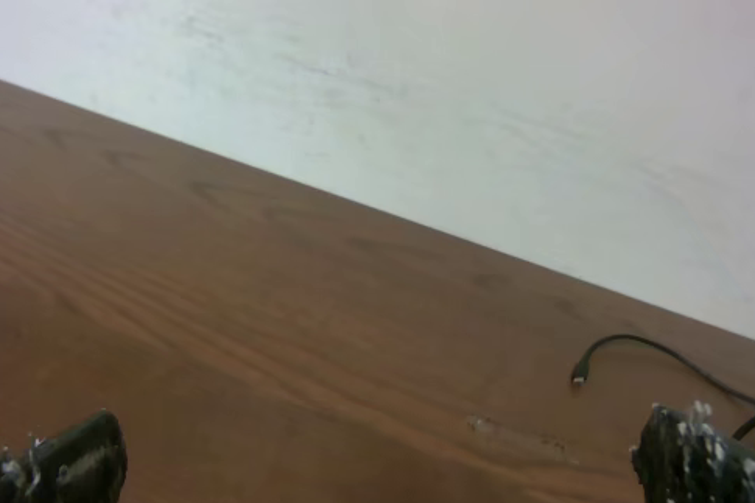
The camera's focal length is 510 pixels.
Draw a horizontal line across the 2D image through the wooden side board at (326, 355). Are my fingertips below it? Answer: yes
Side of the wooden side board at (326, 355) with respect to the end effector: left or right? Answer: left
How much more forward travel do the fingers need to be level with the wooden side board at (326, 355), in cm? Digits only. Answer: 25.1
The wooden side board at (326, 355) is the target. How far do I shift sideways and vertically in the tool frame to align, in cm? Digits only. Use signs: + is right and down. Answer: (-3.9, 14.1)
